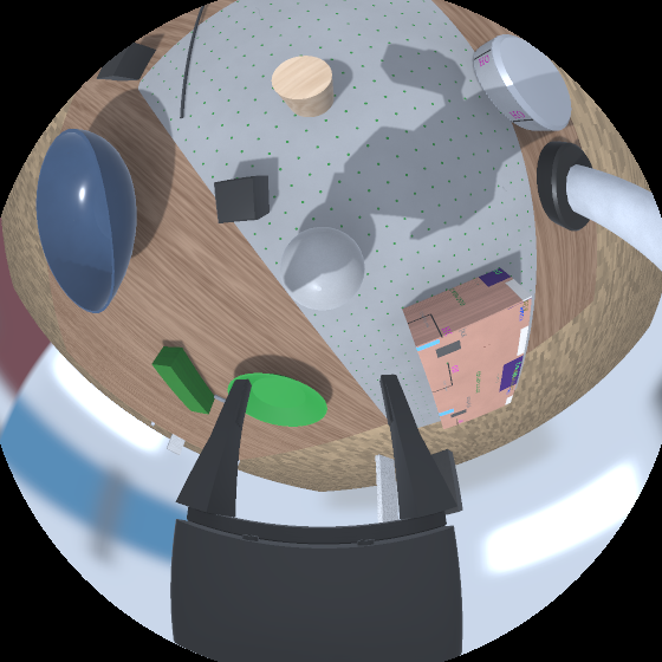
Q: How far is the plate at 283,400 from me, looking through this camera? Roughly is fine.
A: 0.30m
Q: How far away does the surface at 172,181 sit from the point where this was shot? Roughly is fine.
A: 0.12m
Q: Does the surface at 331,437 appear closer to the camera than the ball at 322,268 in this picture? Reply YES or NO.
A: NO
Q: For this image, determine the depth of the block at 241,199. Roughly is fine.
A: 0.11m
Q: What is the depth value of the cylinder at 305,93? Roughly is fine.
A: 0.06m
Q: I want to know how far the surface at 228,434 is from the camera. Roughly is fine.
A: 0.08m
